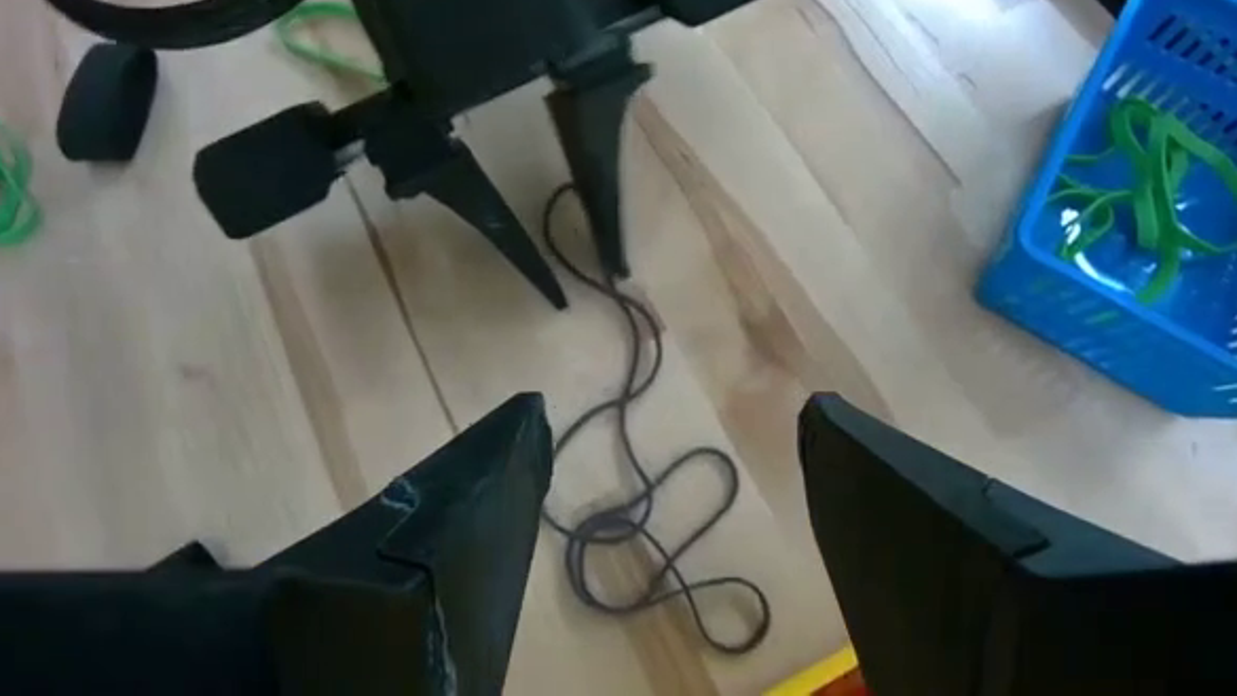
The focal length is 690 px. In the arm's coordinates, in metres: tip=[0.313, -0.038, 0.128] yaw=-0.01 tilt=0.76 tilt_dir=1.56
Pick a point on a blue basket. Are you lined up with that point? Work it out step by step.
Blue basket: at (1199, 350)
Spot straight below the gripper: (652, 518)
Error right in the image ≈ 0.165 m
Error up in the image ≈ 0.044 m
Image right, in the arm's axes = (cos(yaw), sin(yaw)) = (cos(-0.01), sin(-0.01)) = (1.000, -0.010)
Image up, in the arm's axes = (-sin(yaw), cos(yaw)) = (0.010, 1.000)
Move = error right × image right + error up × image up = 0.165 × (1.000, -0.010) + 0.044 × (0.010, 1.000) = (0.165, 0.042) m
Target = tip + move = (0.313, -0.038) + (0.165, 0.042) = (0.478, 0.004) m
Distance to move = √(0.165² + 0.042²) = 0.170 m
Lined up (within 0.02 m)? 0.170 ≥ 0.02, so no
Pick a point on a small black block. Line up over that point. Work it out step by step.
Small black block: at (108, 94)
Spot straight below the gripper: (652, 518)
Error right in the image ≈ -0.213 m
Error up in the image ≈ 0.156 m
Image right, in the arm's axes = (cos(yaw), sin(yaw)) = (cos(-0.01), sin(-0.01)) = (1.000, -0.010)
Image up, in the arm's axes = (-sin(yaw), cos(yaw)) = (0.010, 1.000)
Move = error right × image right + error up × image up = -0.213 × (1.000, -0.010) + 0.156 × (0.010, 1.000) = (-0.211, 0.158) m
Target = tip + move = (0.313, -0.038) + (-0.211, 0.158) = (0.102, 0.120) m
Distance to move = √((-0.211)² + 0.158²) = 0.264 m
Already lined up (within 0.02 m)? 0.264 ≥ 0.02, so no
